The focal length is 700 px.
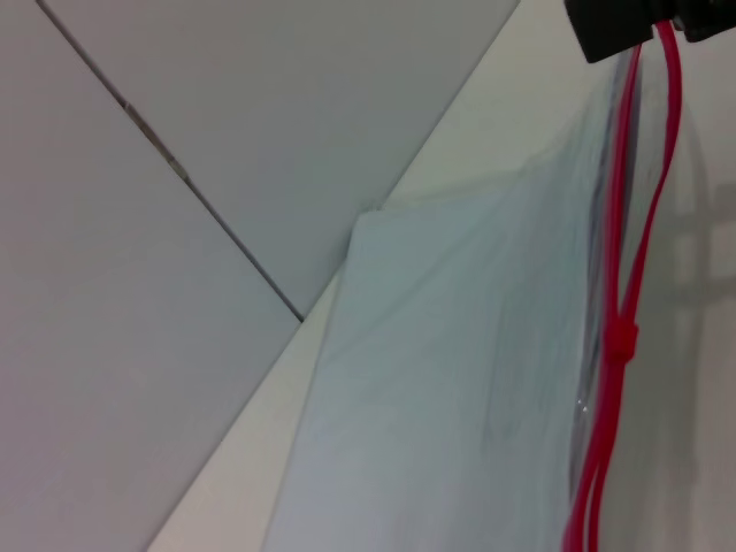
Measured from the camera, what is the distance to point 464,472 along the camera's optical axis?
0.31 meters

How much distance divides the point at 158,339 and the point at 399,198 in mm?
205

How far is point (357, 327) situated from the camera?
42.2cm

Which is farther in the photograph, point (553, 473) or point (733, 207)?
point (733, 207)

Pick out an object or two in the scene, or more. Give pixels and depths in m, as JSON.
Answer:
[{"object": "red document bag", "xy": [460, 404], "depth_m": 0.339}]

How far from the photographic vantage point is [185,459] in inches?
15.76

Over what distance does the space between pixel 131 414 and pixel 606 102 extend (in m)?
0.33

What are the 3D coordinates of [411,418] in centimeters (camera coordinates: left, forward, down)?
(-2.5, 35.0, 6.9)

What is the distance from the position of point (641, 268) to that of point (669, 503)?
4.71 inches

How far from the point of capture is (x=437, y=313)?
392 millimetres

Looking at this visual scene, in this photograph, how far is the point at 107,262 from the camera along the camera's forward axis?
1.147 ft

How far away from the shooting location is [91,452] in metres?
0.36

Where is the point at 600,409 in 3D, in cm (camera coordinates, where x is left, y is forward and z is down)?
(-9.9, 29.2, 5.4)

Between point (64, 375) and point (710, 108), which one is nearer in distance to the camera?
point (64, 375)

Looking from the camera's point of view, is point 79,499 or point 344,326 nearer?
point 79,499

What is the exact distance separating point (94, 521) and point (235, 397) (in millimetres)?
100

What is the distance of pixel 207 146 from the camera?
0.39 metres

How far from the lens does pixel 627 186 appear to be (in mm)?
375
